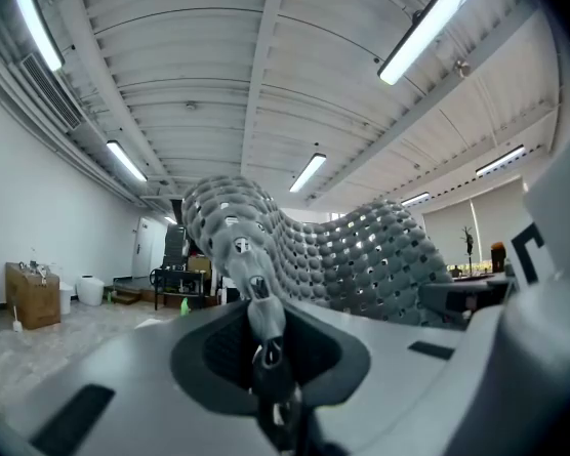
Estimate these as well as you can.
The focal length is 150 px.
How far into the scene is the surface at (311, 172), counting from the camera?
2.38 m
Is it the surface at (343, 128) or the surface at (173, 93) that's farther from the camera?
the surface at (343, 128)
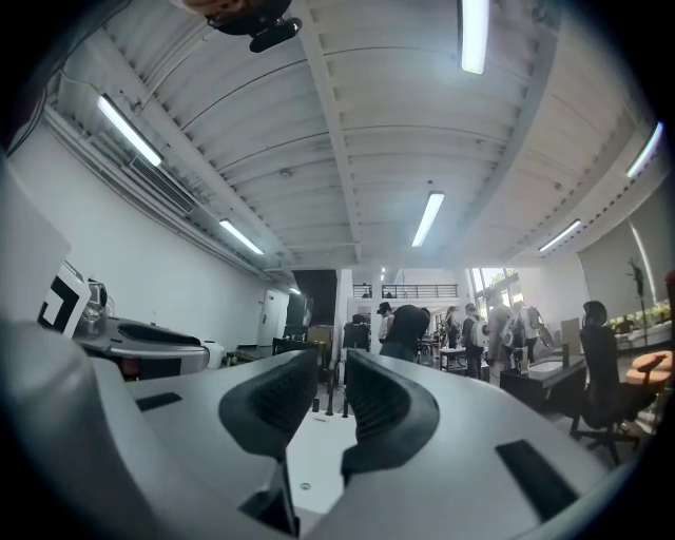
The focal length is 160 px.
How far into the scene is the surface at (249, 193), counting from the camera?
1.99 m
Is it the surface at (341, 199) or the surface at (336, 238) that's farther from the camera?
the surface at (336, 238)
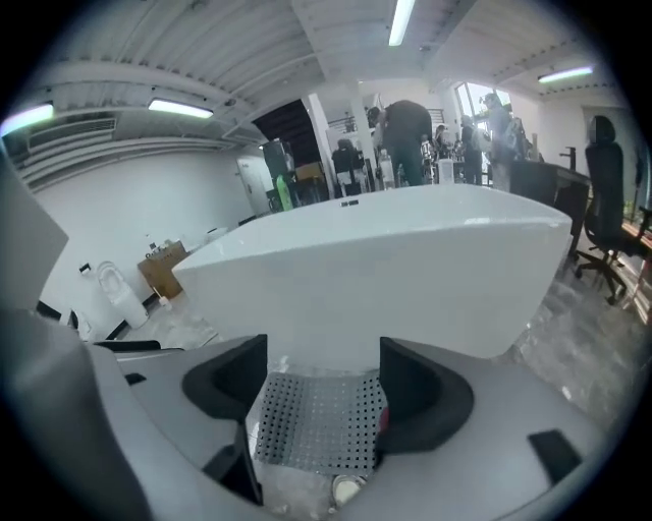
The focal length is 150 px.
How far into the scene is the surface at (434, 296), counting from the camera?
0.28 m
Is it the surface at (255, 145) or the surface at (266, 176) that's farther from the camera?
the surface at (266, 176)
